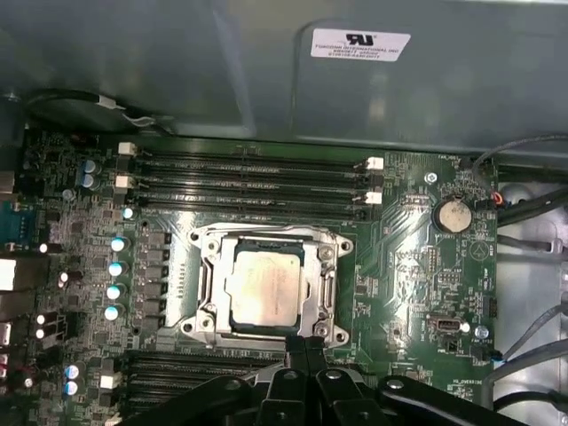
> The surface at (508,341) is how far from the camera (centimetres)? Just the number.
22.9
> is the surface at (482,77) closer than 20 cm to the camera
Yep
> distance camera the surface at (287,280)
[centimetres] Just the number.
21.0
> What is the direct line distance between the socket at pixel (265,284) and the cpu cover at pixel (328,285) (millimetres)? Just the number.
38
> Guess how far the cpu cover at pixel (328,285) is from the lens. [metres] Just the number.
0.211
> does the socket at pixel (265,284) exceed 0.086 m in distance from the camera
Yep
